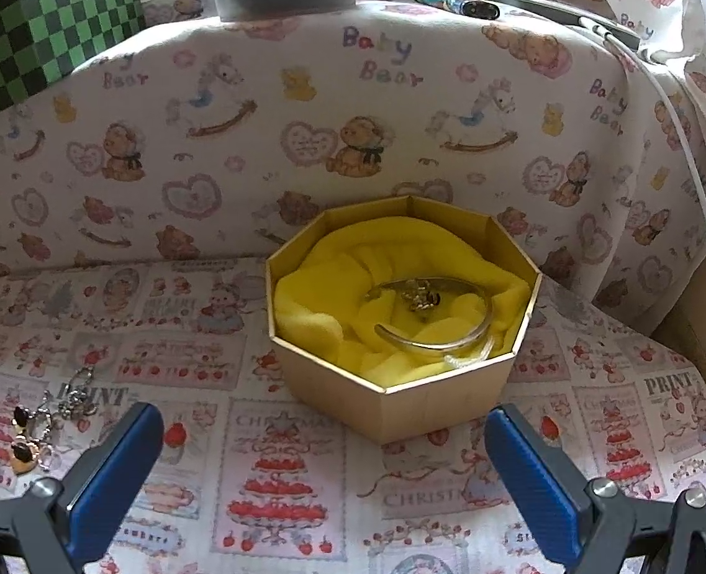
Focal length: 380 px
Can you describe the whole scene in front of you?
My two blue-padded gripper fingers are over a surface covered in printed fabric, with an open octagonal box lined with yellow cloth between and beyond them. Some jewellery rests inside the box, and more lies on the fabric at the left. Behind it hangs a pale cloth printed with teddy bears, hearts and rocking horses.
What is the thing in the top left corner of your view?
It is something with a green and black checkered pattern, possibly a box or bag.
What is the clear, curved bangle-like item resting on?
The yellow cloth in the box.
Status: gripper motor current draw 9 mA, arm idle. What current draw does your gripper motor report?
My gripper motor reports a current draw of 9 mA.
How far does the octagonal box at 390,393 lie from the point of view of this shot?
The scene depth at the octagonal box at 390,393 is 11.9 centimeters.
